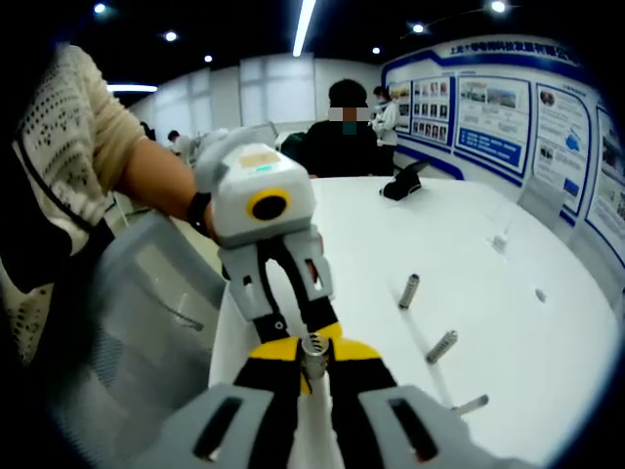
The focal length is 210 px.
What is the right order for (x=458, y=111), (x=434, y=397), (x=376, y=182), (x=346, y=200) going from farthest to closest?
(x=458, y=111) > (x=376, y=182) > (x=346, y=200) > (x=434, y=397)

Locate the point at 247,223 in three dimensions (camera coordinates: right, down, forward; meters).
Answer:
(-0.046, -0.012, 0.133)

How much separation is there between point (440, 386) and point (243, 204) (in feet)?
0.866

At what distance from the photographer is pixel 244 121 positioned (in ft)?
12.197

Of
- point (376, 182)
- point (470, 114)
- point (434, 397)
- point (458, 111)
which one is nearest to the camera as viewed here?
point (434, 397)

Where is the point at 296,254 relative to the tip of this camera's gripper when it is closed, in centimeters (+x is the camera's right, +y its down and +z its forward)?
(-2.0, -5.2, 3.8)

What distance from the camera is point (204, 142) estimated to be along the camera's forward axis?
12.2 cm

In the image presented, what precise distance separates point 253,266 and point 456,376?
25.6 centimetres

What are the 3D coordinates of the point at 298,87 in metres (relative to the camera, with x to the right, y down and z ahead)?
(-0.373, -3.267, 3.440)

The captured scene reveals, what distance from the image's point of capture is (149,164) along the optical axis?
19.4cm

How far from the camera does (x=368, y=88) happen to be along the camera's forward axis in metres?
3.549

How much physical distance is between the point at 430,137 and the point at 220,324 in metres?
3.495

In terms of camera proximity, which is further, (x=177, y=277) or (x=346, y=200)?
(x=346, y=200)

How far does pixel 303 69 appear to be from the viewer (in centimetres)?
321.5

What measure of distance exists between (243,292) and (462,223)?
556 mm

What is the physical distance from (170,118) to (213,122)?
1.187 m

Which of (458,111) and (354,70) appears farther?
(354,70)

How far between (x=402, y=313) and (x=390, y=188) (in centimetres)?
40.8

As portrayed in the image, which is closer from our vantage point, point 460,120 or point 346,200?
point 346,200

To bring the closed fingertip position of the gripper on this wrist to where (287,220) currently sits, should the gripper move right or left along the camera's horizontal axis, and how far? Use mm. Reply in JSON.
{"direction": "left", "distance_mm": 25}

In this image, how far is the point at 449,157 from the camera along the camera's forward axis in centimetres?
226.1

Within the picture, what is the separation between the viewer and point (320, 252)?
0.555ft

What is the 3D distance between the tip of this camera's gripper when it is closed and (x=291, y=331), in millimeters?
126

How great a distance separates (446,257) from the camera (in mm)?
342

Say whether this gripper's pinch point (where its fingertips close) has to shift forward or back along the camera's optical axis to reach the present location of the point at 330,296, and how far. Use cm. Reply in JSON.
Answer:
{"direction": "forward", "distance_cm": 3.2}

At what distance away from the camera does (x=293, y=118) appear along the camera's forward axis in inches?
150.76

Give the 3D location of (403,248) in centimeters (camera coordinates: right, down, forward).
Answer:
(17.0, 1.3, 37.2)
